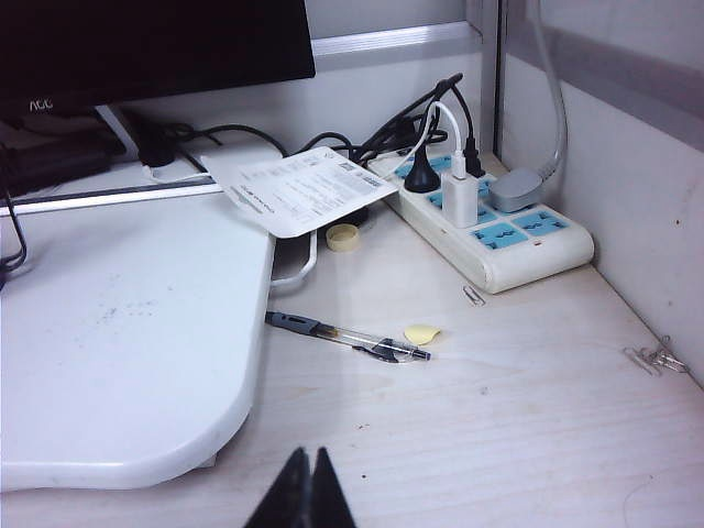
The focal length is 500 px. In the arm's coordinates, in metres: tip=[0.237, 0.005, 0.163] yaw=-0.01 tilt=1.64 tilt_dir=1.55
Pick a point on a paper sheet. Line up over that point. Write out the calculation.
Paper sheet: at (303, 190)
Spot straight below the gripper: below the image
Error right in the image ≈ -0.056 m
Error up in the image ≈ 0.365 m
Image right, in the arm's axes = (cos(yaw), sin(yaw)) = (cos(-0.01), sin(-0.01)) = (1.000, -0.010)
Image up, in the arm's axes = (-sin(yaw), cos(yaw)) = (0.010, 1.000)
Move = error right × image right + error up × image up = -0.056 × (1.000, -0.010) + 0.365 × (0.010, 1.000) = (-0.052, 0.366) m
Target = tip + move = (0.237, 0.005) + (-0.052, 0.366) = (0.185, 0.371) m
Length of the move = √((-0.052)² + 0.366²) = 0.370 m
Lined up already (within 0.02 m)? 0.370 ≥ 0.02, so no
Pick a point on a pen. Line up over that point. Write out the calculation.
Pen: at (348, 336)
Spot straight below the gripper: below the image
Error right in the image ≈ -0.018 m
Error up in the image ≈ 0.230 m
Image right, in the arm's axes = (cos(yaw), sin(yaw)) = (cos(-0.01), sin(-0.01)) = (1.000, -0.010)
Image up, in the arm's axes = (-sin(yaw), cos(yaw)) = (0.010, 1.000)
Move = error right × image right + error up × image up = -0.018 × (1.000, -0.010) + 0.230 × (0.010, 1.000) = (-0.016, 0.230) m
Target = tip + move = (0.237, 0.005) + (-0.016, 0.230) = (0.221, 0.235) m
Length of the move = √((-0.016)² + 0.230²) = 0.231 m
Lined up already (within 0.02 m)? 0.231 ≥ 0.02, so no
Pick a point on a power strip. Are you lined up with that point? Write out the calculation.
Power strip: at (491, 213)
Spot straight below the gripper: below the image
Error right in the image ≈ 0.107 m
Error up in the image ≈ 0.334 m
Image right, in the arm's axes = (cos(yaw), sin(yaw)) = (cos(-0.01), sin(-0.01)) = (1.000, -0.010)
Image up, in the arm's axes = (-sin(yaw), cos(yaw)) = (0.010, 1.000)
Move = error right × image right + error up × image up = 0.107 × (1.000, -0.010) + 0.334 × (0.010, 1.000) = (0.110, 0.333) m
Target = tip + move = (0.237, 0.005) + (0.110, 0.333) = (0.347, 0.338) m
Length of the move = √(0.110² + 0.333²) = 0.351 m
Lined up (within 0.02 m)? 0.351 ≥ 0.02, so no
